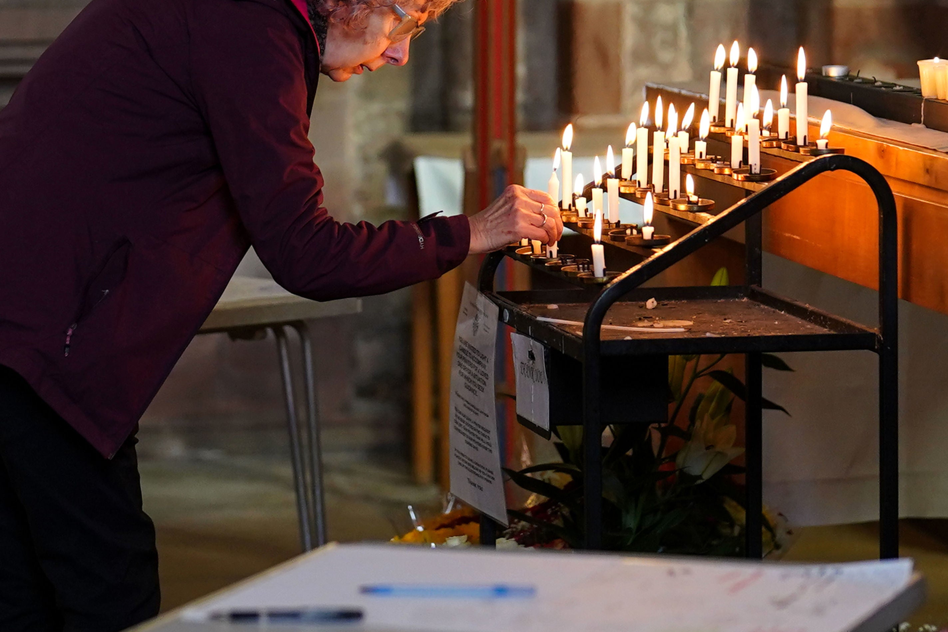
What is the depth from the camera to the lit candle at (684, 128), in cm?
465.5
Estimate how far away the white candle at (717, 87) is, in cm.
497.8
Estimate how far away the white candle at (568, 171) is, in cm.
462.9
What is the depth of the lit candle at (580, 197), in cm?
457.5
